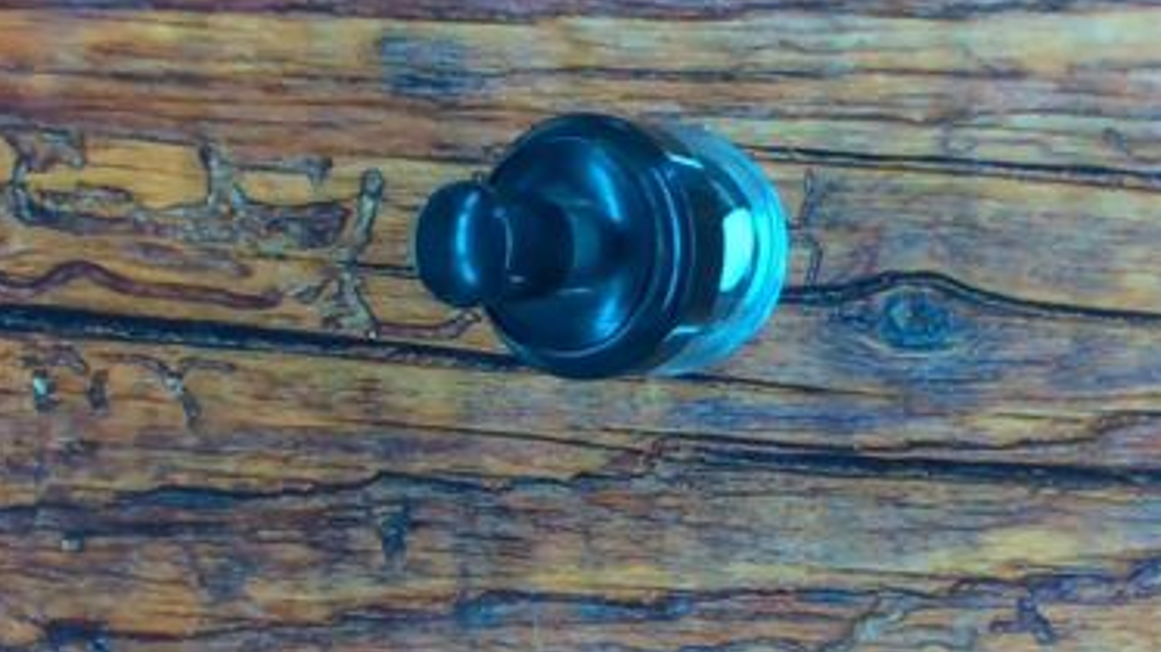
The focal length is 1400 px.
Query: Could you tell me the width of the dark lid seen at (557, 240), in cm? Return JSON.
Result: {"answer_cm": 6.5}
